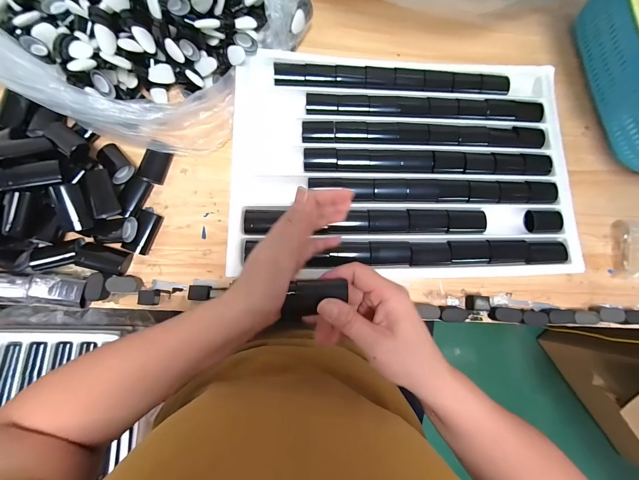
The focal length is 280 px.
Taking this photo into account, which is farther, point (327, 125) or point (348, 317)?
point (327, 125)

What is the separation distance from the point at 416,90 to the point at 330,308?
0.384m

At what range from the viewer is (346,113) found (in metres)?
0.417

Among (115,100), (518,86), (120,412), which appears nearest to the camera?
(120,412)

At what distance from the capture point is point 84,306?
35.5 centimetres

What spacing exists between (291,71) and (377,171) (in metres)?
0.199

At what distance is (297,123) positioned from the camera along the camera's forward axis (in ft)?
1.356

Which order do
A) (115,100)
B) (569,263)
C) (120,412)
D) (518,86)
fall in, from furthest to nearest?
(518,86) > (569,263) > (115,100) > (120,412)

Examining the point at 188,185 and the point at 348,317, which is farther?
the point at 188,185

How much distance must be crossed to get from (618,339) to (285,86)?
76.4cm

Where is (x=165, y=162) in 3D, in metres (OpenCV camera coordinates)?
(-0.222, -0.112, 0.399)

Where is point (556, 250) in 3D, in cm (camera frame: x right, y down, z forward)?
(35.0, 1.6, 40.7)

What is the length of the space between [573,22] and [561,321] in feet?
1.729

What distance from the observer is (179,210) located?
0.394 metres

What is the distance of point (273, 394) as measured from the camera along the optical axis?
0.753ft

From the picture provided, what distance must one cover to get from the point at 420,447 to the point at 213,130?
0.443 metres

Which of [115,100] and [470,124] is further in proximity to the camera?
[470,124]

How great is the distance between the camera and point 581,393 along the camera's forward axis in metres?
1.069

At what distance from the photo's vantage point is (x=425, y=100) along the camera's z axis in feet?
1.400

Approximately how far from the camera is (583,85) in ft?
1.567

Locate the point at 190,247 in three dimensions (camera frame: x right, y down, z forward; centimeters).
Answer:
(-17.9, 1.1, 38.5)

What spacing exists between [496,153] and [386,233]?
216 millimetres

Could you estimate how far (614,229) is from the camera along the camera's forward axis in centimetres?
43.5
